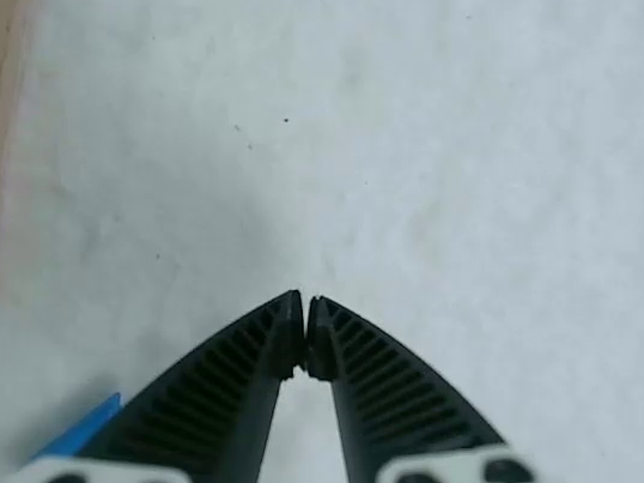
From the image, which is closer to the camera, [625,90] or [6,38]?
[6,38]

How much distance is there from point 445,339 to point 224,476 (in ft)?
0.281

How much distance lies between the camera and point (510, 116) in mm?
150

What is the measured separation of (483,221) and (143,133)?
0.095 metres

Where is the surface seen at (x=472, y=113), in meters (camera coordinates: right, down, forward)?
(0.042, -0.036, 0.150)

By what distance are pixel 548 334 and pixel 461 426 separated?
7.8 cm

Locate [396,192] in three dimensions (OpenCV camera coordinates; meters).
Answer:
(0.021, -0.014, 0.149)

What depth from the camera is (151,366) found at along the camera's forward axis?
14.5cm

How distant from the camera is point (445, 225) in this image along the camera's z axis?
0.492 ft

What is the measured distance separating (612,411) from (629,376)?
1.1 cm

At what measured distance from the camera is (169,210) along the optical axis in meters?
0.144

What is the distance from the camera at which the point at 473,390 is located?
15.2cm

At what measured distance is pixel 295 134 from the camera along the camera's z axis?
5.74 inches

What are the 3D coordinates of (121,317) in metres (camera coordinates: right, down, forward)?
(-0.053, 0.020, 0.144)

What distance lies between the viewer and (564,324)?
0.154 m

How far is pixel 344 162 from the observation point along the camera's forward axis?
0.483 feet

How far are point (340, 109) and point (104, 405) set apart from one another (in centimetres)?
10.0

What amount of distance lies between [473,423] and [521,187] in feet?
0.277

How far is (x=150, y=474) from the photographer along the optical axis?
77 millimetres
